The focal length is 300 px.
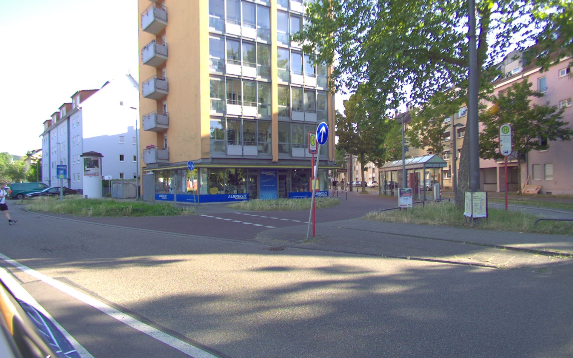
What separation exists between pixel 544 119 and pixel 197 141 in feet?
92.4

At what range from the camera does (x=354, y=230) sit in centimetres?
1015

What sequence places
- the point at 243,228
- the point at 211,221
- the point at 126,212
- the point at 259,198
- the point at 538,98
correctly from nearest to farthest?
the point at 243,228 → the point at 211,221 → the point at 126,212 → the point at 259,198 → the point at 538,98

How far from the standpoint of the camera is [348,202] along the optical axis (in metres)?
21.9

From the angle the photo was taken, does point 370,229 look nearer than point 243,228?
Yes

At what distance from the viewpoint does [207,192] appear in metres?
21.4

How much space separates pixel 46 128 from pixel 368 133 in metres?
68.4

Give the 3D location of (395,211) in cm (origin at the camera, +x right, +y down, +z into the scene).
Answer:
(542, 158, 1422)

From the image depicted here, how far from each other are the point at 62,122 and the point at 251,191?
1725 inches

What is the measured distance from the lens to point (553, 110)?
81.1ft

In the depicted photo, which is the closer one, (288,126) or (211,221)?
(211,221)

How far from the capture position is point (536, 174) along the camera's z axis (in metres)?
29.5

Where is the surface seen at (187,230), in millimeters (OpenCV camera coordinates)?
(-3371, 1826, 10663)

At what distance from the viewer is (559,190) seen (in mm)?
27172

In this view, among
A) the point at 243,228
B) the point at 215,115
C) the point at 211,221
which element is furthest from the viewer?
the point at 215,115

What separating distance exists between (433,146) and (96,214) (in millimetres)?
41317

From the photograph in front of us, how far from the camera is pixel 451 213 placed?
12045mm

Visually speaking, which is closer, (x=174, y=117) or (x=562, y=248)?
(x=562, y=248)

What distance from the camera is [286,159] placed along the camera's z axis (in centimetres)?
2241

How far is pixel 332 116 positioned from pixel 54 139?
2289 inches

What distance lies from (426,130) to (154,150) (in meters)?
37.1

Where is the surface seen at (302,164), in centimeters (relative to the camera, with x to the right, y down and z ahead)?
(160, -101, 2332)

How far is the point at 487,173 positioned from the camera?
38341mm
